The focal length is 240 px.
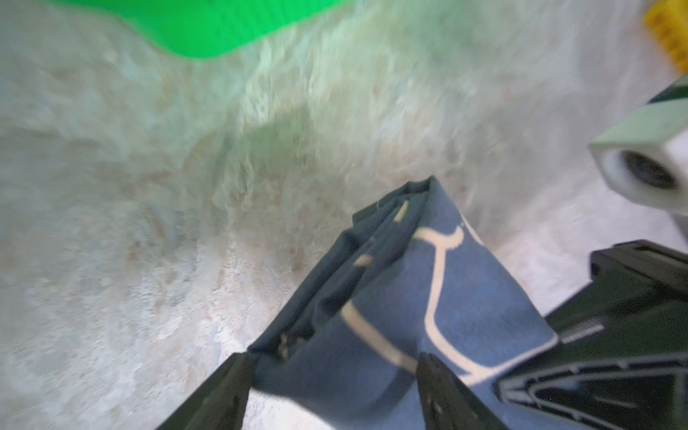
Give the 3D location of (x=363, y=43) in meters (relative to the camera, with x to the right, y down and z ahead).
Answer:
(0.017, -0.112, 0.164)

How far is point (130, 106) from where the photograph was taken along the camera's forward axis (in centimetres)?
13.3

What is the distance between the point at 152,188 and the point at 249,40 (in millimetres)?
100

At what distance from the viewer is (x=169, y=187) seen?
139 mm

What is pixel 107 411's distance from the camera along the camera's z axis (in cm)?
13.7

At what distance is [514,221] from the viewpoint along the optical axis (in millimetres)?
205

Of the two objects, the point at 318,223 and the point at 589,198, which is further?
the point at 589,198

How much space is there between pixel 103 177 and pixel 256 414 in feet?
0.532

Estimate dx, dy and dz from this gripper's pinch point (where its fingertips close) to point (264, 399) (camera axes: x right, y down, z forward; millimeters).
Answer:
(-49, 61, 63)

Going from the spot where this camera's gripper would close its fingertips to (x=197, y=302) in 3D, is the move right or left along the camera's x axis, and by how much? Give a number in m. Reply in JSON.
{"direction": "left", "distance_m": 0.086}

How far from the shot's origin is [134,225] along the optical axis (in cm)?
13.6

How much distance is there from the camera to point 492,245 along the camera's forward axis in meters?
0.200

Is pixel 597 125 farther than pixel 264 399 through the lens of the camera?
Yes

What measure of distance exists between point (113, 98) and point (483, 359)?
223 millimetres

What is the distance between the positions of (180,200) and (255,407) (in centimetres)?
13.3

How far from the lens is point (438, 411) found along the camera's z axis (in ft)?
0.257

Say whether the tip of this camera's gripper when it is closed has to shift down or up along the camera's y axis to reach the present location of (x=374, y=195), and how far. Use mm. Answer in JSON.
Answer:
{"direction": "up", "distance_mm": 66}

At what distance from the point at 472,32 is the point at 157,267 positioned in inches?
10.52

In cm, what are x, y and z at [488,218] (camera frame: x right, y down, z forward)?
(12.3, 0.0, 19.8)

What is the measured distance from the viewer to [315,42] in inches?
6.13

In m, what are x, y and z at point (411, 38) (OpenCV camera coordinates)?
(0.053, -0.121, 0.172)

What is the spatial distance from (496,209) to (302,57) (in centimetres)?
18.4

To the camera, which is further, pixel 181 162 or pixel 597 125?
pixel 597 125

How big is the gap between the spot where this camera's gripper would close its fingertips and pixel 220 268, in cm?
9.3

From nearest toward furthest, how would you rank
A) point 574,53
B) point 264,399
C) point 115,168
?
1. point 115,168
2. point 264,399
3. point 574,53

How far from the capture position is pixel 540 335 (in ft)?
0.367

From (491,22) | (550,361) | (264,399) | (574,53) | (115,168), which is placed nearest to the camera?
(550,361)
